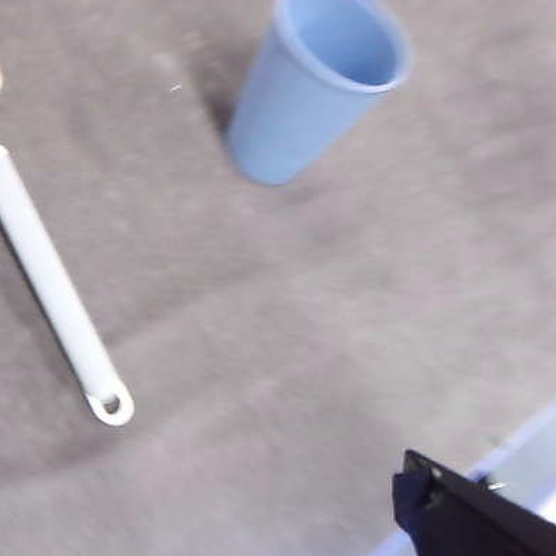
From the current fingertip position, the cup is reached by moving 2.5 inches to the right, 2.7 inches up and 10.9 inches forward.
